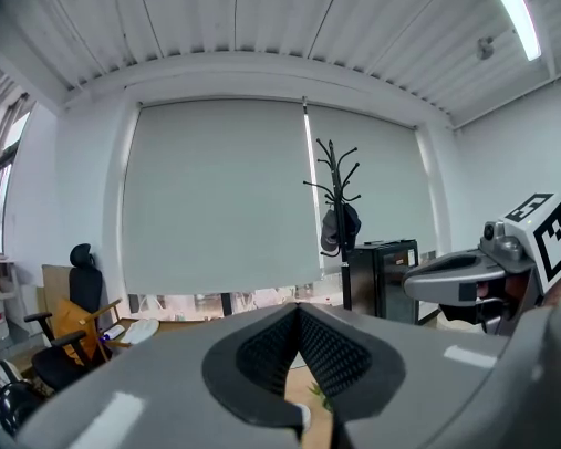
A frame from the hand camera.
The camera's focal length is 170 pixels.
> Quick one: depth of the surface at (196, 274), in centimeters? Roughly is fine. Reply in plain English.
From the viewpoint of this photo, the surface at (196, 274) is 130 centimeters away.
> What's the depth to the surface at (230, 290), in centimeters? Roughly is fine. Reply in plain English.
The distance between the lens and the surface at (230, 290) is 133 centimeters.
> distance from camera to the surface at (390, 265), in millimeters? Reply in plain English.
The surface at (390, 265) has a depth from the camera of 870 millimeters.
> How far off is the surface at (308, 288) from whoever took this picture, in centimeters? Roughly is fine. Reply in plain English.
The z-distance from the camera to the surface at (308, 288) is 145 centimeters.
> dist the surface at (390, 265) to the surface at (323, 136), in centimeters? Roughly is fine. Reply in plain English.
The 3D distance between the surface at (390, 265) and the surface at (323, 136) comes to 139 centimeters.
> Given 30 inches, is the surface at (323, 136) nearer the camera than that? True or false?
False
